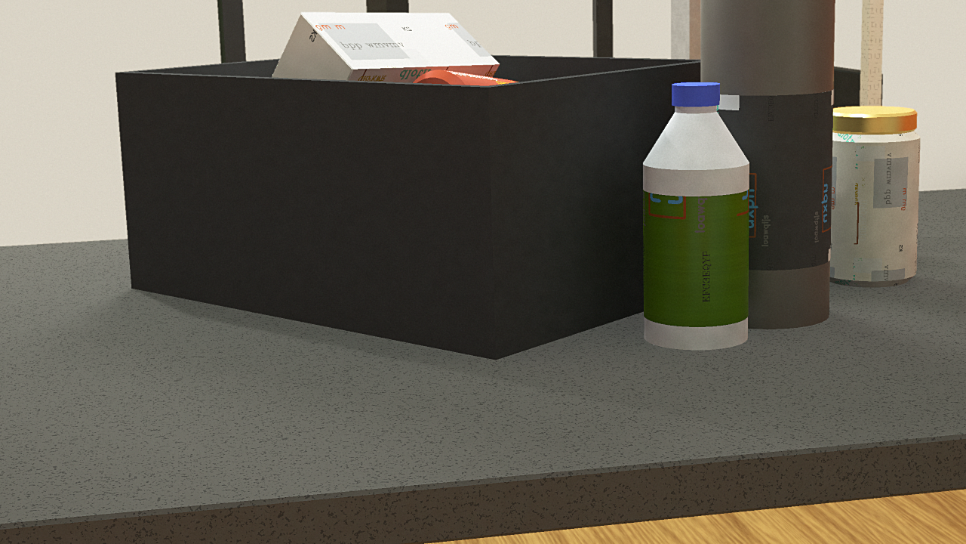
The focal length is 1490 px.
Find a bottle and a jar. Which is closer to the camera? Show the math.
Bottle: pixel (696, 228), depth ≈ 92.5 cm
Jar: pixel (874, 196), depth ≈ 108.6 cm
Depths: 92.5 < 108.6
Closer: bottle
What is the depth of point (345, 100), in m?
0.981
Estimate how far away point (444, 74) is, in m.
1.074
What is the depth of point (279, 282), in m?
1.056
